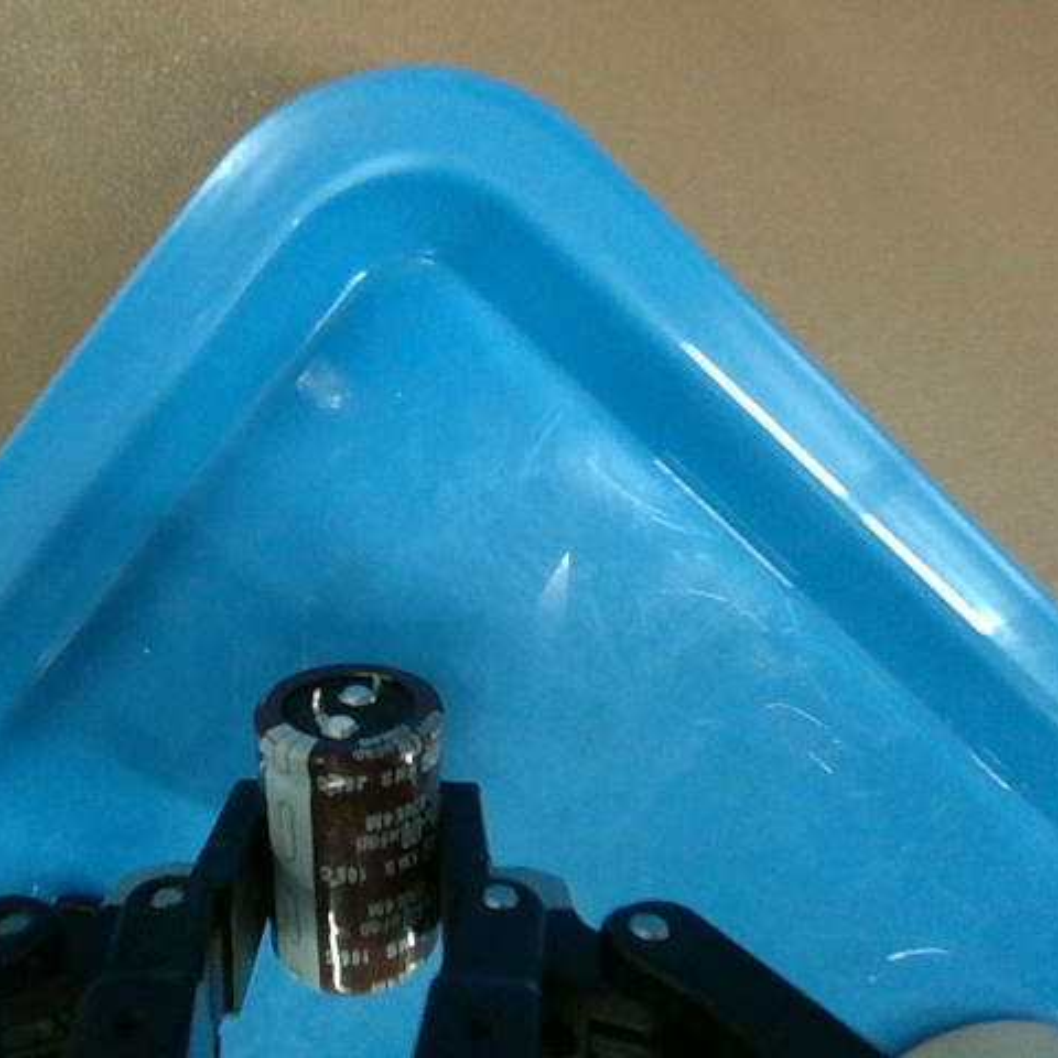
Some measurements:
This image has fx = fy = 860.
### How long would the capacitor be if I held it up to a ruler? Give it in m.
roughly 0.052 metres

### How wide does the hand have to open to take the capacitor? Give it in m.
roughly 0.027 metres

